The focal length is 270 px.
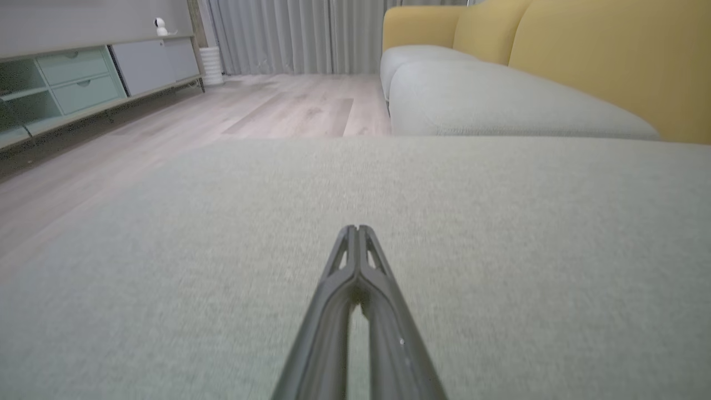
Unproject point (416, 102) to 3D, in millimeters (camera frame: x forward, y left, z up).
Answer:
(788, -179, 321)

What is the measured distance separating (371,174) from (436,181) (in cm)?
7.0

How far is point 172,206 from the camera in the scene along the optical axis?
27.2cm

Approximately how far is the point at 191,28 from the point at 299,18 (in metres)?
1.178

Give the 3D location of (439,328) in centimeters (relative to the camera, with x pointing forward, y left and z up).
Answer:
(15.7, -4.9, -6.7)

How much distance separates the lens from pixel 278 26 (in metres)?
3.178

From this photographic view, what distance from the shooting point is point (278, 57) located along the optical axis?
3.355 metres

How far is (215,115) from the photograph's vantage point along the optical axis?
6.281 feet

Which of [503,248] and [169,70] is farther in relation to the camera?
[169,70]

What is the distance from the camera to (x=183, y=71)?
2256mm

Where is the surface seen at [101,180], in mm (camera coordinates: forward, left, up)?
(1122, 1083, 136)

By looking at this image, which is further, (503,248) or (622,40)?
(622,40)

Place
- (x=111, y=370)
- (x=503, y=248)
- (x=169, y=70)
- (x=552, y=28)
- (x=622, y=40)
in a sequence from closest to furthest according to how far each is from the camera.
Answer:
1. (x=111, y=370)
2. (x=503, y=248)
3. (x=622, y=40)
4. (x=552, y=28)
5. (x=169, y=70)

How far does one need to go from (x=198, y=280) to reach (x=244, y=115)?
6.412ft

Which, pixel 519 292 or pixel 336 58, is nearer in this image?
pixel 519 292

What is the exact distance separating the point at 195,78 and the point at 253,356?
2.974 metres

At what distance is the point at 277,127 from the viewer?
64.76 inches

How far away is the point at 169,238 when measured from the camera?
229 mm

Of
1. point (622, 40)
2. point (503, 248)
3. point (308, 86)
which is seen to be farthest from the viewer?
point (308, 86)

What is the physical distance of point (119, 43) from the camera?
5.314 ft

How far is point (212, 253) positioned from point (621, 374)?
10.52 inches

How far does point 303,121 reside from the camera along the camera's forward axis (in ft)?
5.693

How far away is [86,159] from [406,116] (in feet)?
5.203
